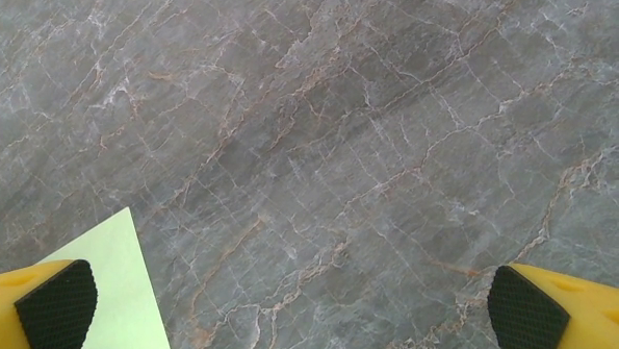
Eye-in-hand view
What tool-frame translation puts the tip on the paper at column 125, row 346?
3.6 inches to the left, 5.2 inches down and 3.1 inches forward in the gripper frame.
